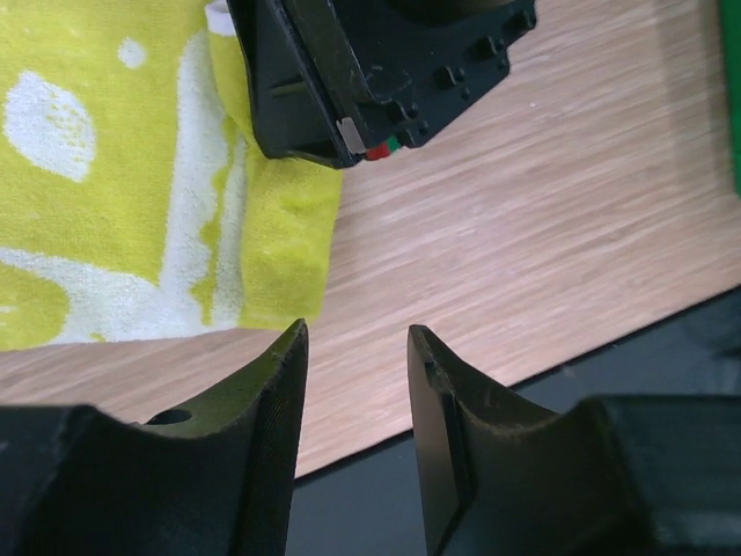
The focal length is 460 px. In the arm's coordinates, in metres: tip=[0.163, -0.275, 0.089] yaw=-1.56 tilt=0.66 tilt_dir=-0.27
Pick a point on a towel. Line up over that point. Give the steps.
Towel: pixel (151, 222)
Where the gripper would land: (329, 278)
Offset right in the image ≈ -0.078 m
Offset up in the image ≈ 0.030 m
Image right, in the arm's axes = (cos(yaw), sin(yaw)) = (cos(-1.56), sin(-1.56)) = (0.011, -1.000)
Image up, in the arm's axes = (-sin(yaw), cos(yaw)) = (1.000, 0.011)
Move = offset right × image right + offset up × image up = -0.078 × (0.011, -1.000) + 0.030 × (1.000, 0.011) = (0.029, 0.078) m
Goal = tip + move = (0.163, -0.275) + (0.029, 0.078) = (0.192, -0.197) m
Distance to move = √(0.029² + 0.078²) = 0.083 m
Lined up to begin with (within 0.02 m)? 0.083 ≥ 0.02, so no
